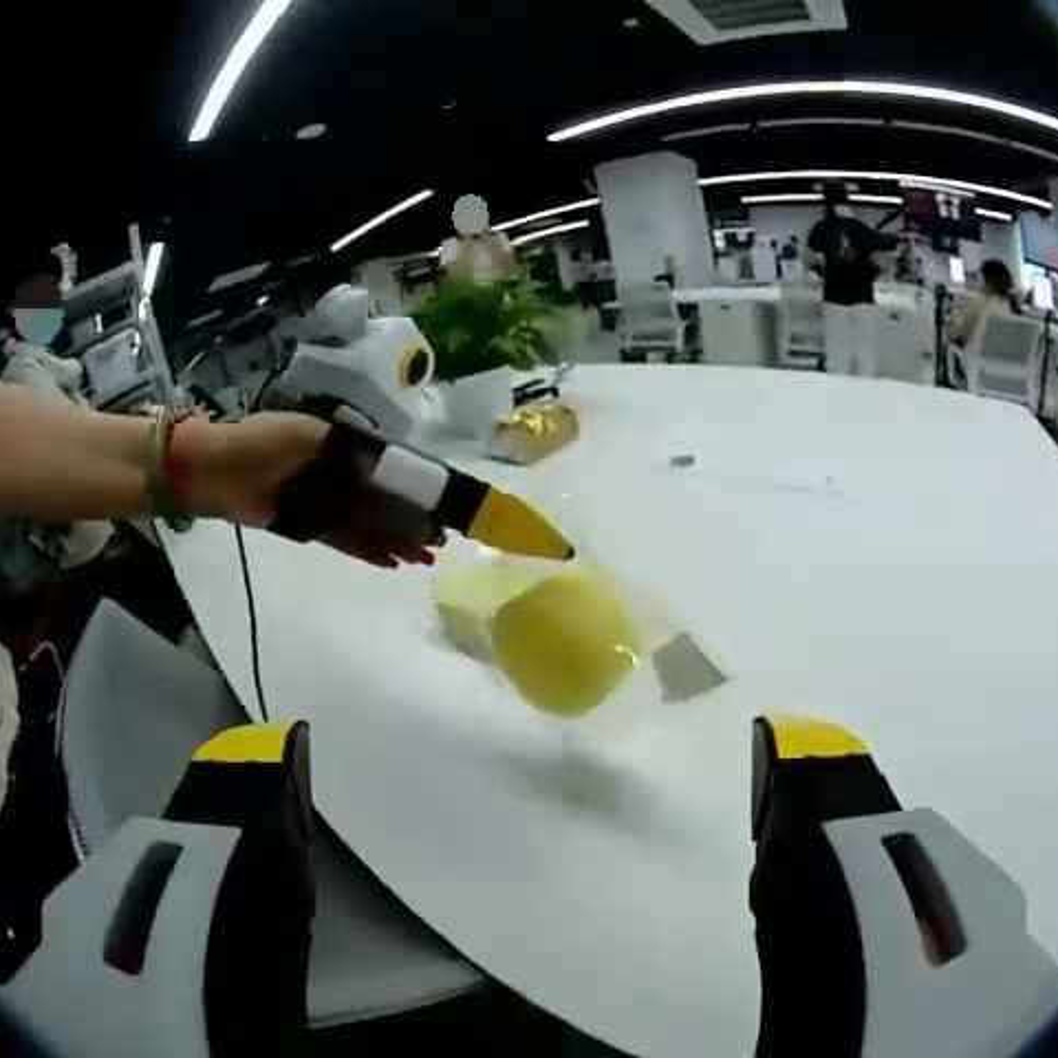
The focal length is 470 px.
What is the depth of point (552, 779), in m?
0.272
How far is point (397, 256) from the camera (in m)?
4.800
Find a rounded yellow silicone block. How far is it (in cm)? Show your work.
Position in the image: (563, 638)
Edges: (526, 589), (606, 695)
Size in the image = √((606 - 526)² + (695 - 589)²) = 133 px
True size ≈ 6.6 cm
Depth = focal length × true size / size in the image = 470 × 6.6 / 133 = 23.3 cm
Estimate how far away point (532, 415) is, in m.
0.747
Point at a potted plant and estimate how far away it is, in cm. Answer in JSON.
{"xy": [486, 331], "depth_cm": 81.0}
